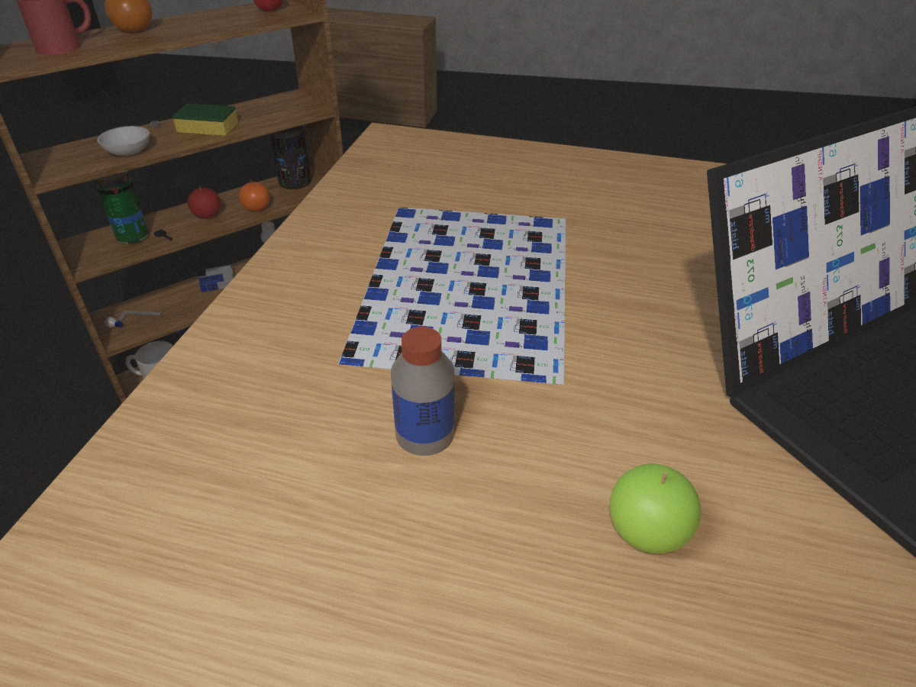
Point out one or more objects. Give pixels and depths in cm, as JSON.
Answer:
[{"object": "bottle", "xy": [423, 393], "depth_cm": 51.1}]

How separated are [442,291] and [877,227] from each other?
1.383 feet

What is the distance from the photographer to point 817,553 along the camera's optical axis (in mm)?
491

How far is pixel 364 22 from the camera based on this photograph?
103.56 inches

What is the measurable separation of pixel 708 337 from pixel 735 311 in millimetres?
102

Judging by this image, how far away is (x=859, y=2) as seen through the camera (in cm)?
289.2

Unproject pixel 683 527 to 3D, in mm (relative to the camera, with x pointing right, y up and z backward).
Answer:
(151, -123, -457)

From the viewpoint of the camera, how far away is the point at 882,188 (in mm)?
631

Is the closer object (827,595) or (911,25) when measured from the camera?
(827,595)

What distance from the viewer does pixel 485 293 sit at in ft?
2.383

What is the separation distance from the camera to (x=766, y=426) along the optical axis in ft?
1.879

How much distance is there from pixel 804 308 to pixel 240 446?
1.664ft

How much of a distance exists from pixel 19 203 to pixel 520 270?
225.3cm

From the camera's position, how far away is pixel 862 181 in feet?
2.021

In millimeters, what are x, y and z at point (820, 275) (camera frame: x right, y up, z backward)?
(327, 61, -615)

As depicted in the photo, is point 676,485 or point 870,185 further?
point 870,185

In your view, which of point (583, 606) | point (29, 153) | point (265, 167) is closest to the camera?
point (583, 606)

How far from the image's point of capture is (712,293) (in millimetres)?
729
